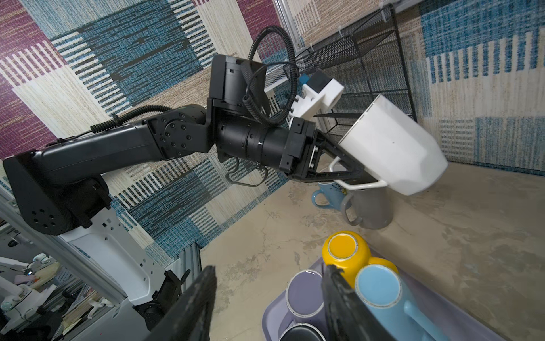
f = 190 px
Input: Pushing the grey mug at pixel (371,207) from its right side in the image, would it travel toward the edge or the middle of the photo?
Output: The middle
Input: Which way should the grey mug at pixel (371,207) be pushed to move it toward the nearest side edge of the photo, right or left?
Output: Right
